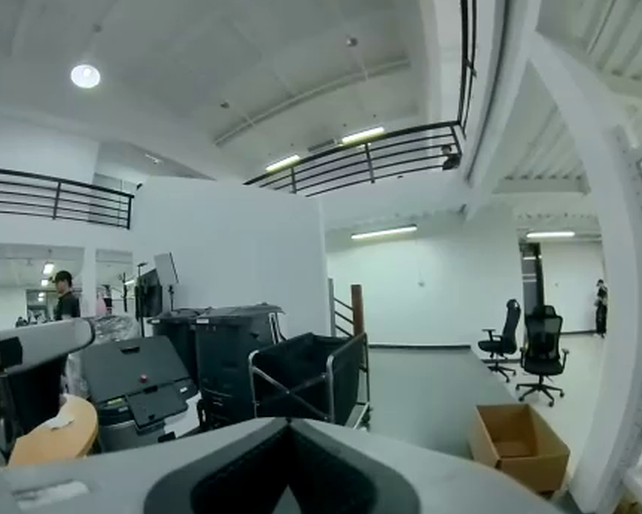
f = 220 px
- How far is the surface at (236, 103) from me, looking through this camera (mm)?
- 4984 mm
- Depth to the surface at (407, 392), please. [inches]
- 83.7 in
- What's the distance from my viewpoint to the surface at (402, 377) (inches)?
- 101.9 in
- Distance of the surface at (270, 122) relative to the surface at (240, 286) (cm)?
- 536.2 cm
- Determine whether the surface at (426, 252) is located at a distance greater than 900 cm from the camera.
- no
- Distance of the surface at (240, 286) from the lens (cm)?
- 222.2 cm
